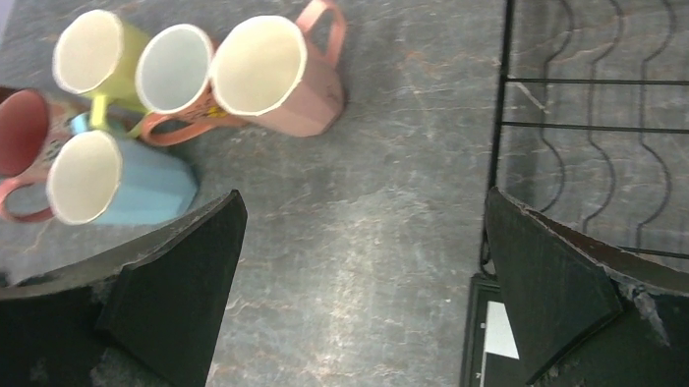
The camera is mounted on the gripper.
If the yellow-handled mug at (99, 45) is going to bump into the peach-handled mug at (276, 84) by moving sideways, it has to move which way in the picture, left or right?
right
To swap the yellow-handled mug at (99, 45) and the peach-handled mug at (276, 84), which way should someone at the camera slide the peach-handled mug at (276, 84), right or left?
left
